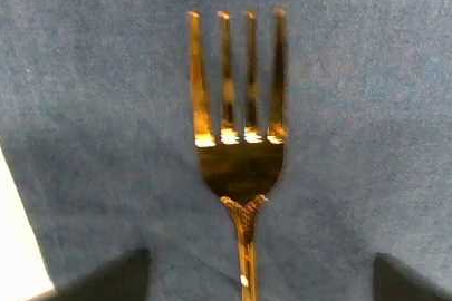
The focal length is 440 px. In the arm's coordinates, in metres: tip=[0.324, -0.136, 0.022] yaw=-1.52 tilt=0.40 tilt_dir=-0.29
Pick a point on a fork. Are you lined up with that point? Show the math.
Fork: at (243, 220)
Where the gripper would land: (256, 252)
Offset right in the image ≈ -0.004 m
Offset up in the image ≈ 0.014 m
Image right, in the arm's axes = (cos(yaw), sin(yaw)) = (cos(-1.52), sin(-1.52)) = (0.051, -0.999)
Image up, in the arm's axes = (-sin(yaw), cos(yaw)) = (0.999, 0.051)
Move = offset right × image right + offset up × image up = -0.004 × (0.051, -0.999) + 0.014 × (0.999, 0.051) = (0.014, 0.005) m
Goal = tip + move = (0.324, -0.136) + (0.014, 0.005) = (0.338, -0.131) m
Distance to move = √(0.014² + 0.005²) = 0.015 m
Lined up (within 0.02 m)? 0.015 < 0.02, so yes
